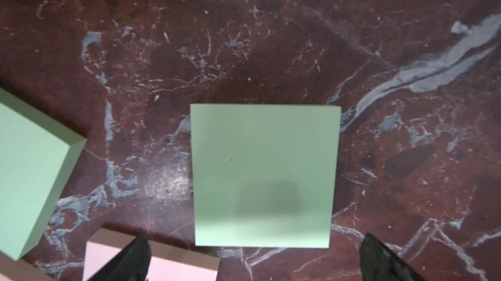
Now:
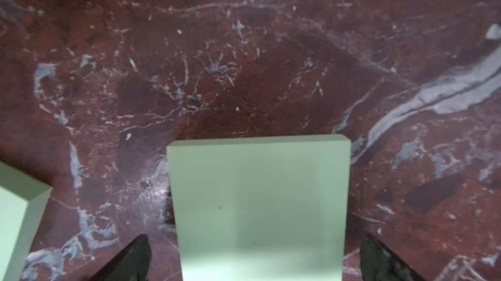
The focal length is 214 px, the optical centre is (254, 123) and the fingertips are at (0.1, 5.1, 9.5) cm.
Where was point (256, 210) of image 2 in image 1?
[261, 167]
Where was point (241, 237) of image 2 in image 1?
[244, 193]
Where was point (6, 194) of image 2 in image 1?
[51, 136]
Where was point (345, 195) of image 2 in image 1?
[335, 159]
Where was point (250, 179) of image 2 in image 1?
[257, 137]
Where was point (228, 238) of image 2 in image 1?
[234, 193]
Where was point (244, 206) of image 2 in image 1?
[250, 162]
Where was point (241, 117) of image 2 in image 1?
[252, 86]
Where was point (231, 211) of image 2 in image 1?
[239, 167]
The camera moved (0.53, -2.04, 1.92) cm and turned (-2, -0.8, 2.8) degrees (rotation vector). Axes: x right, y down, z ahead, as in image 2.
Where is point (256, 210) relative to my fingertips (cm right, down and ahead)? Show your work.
Same point in image 1: (261, 167)
Lens distortion: small
Without the rotation = (261, 167) rotated by (2, 0.8, -2.8) degrees = (266, 159)
Shift in y = 159 - 210 = -51 px
Pixels from centre = 159 - 123 = 36 px
Depth = (focal length · move down - pixels from centre · move ahead) / shift = (214 · (-2.04) - 36 · 1.92) / (-51) = (-436.56 - 69.12) / (-51) = -505.68 / (-51) = 9.9 cm
Right of the camera ≈ 0.1 cm
Down from the camera ≈ 3.8 cm
From the fingertips = (right, down, depth) - fingertips = (0.1, 3.8, 9.9) - (0.1, 5.1, 9.5) = (0.0, -1.3, 0.4) cm
Between the fingers? maybe
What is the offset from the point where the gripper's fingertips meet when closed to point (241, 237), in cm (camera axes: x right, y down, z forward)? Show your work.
Same point in image 1: (244, 193)
Lens distortion: small
Without the rotation = (244, 193) rotated by (2, 0.8, -2.8) degrees = (250, 185)
Shift in y = 185 - 237 = -52 px
Pixels from centre = 185 - 123 = 62 px
Depth = (focal length · move down - pixels from centre · move ahead) / shift = (214 · (-2.04) - 62 · 1.92) / (-52) = (-436.56 - 119.04) / (-52) = -555.6 / (-52) = 10.7 cm
Right of the camera ≈ -0.7 cm
Down from the camera ≈ 5.3 cm
From the fingertips = (right, down, depth) - fingertips = (-0.7, 5.3, 10.7) - (0.1, 5.1, 9.5) = (-0.8, 0.2, 1.2) cm
Between the fingers? maybe
